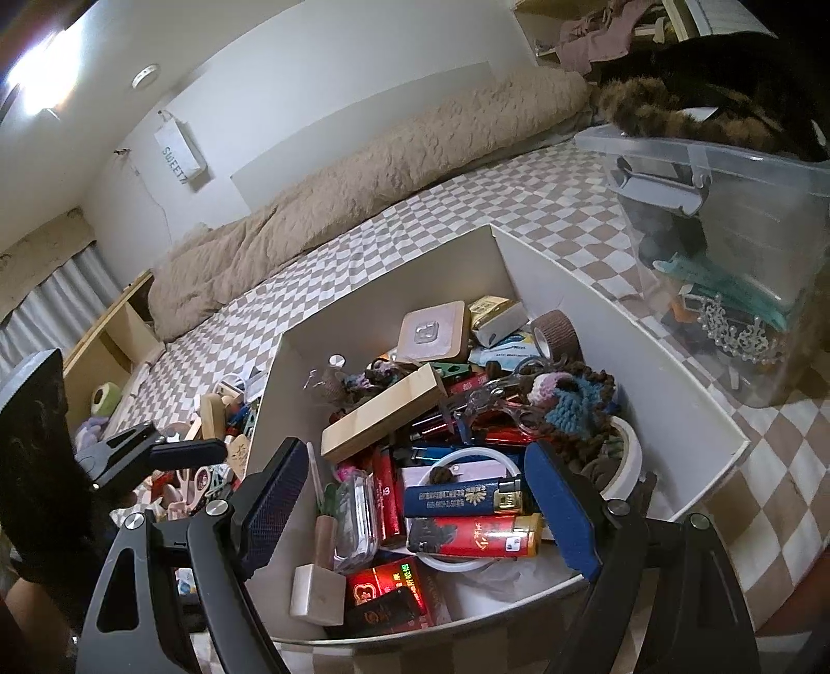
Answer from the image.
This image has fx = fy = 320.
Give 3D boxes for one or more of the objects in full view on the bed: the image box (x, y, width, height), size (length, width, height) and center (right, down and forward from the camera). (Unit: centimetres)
1. white box: [289, 564, 57, 62]; [4.1, 2.8, 8.1]; [-5.5, 18.5, 16.5] cm

